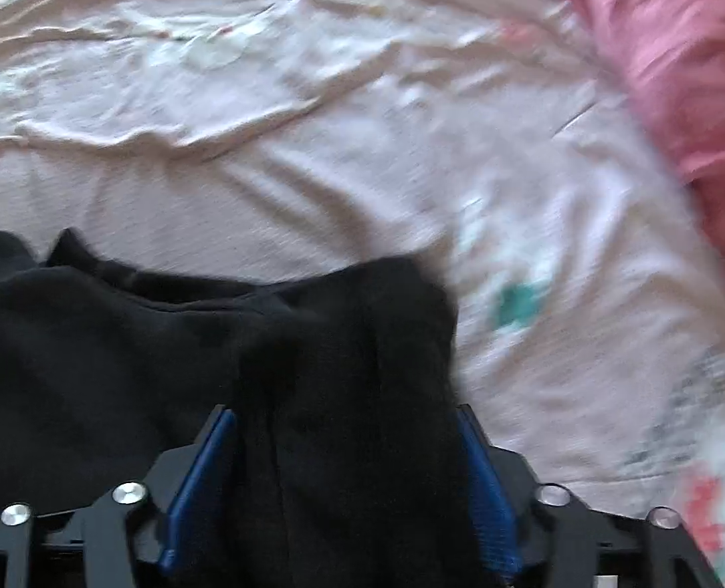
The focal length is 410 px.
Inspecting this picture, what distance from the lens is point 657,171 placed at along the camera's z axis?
310mm

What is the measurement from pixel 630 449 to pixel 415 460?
154mm

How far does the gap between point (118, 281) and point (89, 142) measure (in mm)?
93

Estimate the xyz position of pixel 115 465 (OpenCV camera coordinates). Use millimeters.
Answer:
(-89, 62, 120)

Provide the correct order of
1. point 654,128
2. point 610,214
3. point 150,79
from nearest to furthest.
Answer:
point 150,79
point 610,214
point 654,128

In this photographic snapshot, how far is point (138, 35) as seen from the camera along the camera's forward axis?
21.7 cm

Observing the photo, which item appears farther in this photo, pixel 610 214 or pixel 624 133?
pixel 624 133

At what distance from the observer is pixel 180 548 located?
6.3 centimetres

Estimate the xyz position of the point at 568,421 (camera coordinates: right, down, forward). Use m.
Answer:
(0.106, 0.063, 0.185)

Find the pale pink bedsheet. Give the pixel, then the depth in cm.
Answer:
(206,154), 19.2 cm

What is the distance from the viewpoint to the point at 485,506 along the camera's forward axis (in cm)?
8.4

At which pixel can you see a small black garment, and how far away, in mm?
(126, 355), 136 mm

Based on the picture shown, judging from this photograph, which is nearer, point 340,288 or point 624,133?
point 340,288

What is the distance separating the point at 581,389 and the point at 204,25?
33.6 cm

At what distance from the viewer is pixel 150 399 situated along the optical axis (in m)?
0.134

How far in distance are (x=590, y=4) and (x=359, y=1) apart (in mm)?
319

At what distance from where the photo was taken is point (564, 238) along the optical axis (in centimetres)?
22.7

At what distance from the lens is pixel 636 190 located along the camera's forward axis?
277 millimetres

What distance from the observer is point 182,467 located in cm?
8.3
